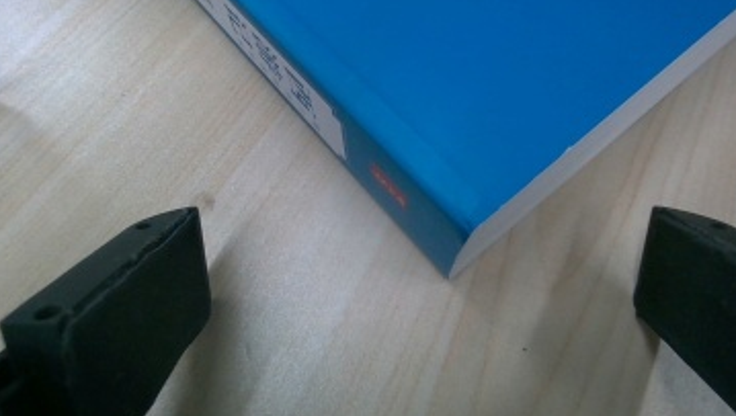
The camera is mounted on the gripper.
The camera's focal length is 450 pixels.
additional distance point column 103, row 82 beyond point column 441, row 246:
0.04 m
nearer to lens (point column 515, row 277 / point column 1, row 82):
point column 515, row 277
line length point column 429, row 378 to point column 103, row 82:
0.12 m
depth reading for point column 93, row 208:
0.11 m
point column 441, row 246 to point column 93, row 208 straight line:
0.08 m
point column 87, row 218 camera distance:
0.11 m
